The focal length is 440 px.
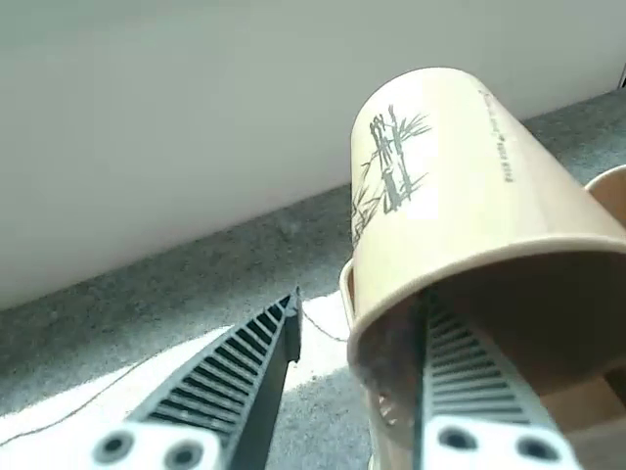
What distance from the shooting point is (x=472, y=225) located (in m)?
0.088

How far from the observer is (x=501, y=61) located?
0.504 metres

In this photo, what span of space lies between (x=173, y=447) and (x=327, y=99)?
40.4cm

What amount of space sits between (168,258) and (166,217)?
0.140ft

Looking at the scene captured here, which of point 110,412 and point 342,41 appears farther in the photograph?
point 342,41

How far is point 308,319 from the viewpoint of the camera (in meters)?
0.359

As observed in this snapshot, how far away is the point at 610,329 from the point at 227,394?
10.8 centimetres

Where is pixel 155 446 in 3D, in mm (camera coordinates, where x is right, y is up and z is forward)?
(-27, -35, 74)

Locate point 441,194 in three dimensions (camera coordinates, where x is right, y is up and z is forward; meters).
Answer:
(0.029, 0.009, 0.100)

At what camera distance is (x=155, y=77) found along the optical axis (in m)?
0.360

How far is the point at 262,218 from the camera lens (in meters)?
0.478

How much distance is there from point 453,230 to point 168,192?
37.3 centimetres

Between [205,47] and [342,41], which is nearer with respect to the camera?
[205,47]

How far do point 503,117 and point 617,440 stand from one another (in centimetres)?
9.9

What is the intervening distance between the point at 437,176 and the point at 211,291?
327 mm

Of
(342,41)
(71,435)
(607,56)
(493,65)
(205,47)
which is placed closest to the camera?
(71,435)

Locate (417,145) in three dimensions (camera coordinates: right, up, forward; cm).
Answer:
(2.8, 2.4, 11.8)

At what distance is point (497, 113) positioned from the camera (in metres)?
0.124

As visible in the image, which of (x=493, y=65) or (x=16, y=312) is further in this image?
(x=493, y=65)

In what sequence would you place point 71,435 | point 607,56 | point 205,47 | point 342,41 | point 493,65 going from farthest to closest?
point 607,56
point 493,65
point 342,41
point 205,47
point 71,435

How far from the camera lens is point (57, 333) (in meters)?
0.386

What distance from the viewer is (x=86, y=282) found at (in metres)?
0.434

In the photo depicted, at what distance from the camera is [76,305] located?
411mm
